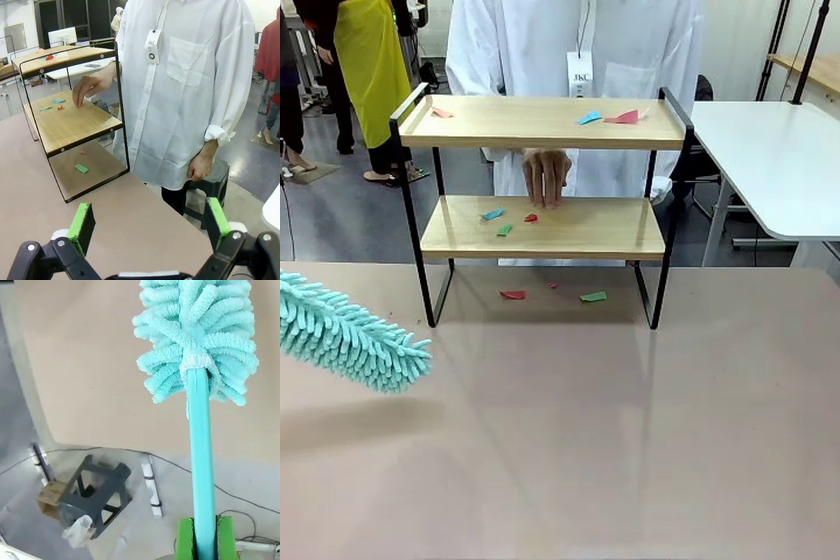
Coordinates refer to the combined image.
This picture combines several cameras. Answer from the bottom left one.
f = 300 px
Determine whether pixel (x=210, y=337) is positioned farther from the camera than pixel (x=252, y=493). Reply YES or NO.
NO
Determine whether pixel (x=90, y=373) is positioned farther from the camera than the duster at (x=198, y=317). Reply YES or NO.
YES
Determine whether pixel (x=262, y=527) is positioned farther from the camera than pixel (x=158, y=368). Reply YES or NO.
YES
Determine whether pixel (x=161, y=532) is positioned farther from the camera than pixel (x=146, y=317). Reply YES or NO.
YES
